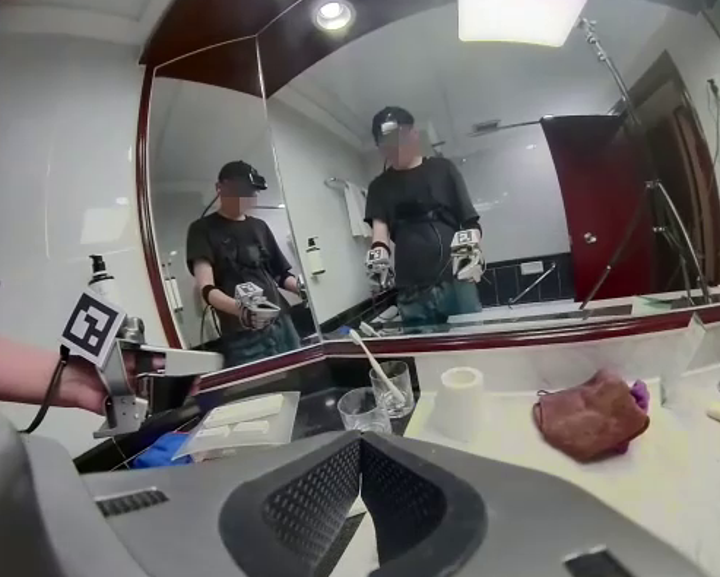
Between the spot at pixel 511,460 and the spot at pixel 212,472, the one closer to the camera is the spot at pixel 212,472.
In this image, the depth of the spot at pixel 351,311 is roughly 124.3 centimetres.
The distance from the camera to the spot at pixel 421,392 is 43.4 centimetres.
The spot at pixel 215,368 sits 23.1 centimetres from the camera.
